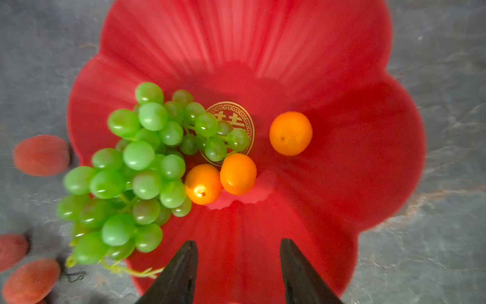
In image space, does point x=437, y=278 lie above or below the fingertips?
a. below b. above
a. below
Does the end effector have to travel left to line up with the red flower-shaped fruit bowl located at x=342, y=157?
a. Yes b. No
b. No
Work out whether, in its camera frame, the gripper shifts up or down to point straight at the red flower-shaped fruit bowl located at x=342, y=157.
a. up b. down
a. up
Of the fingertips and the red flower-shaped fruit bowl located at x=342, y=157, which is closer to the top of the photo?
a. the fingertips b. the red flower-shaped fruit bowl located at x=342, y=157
b. the red flower-shaped fruit bowl located at x=342, y=157
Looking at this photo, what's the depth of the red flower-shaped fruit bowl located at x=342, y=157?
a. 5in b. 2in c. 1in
a. 5in
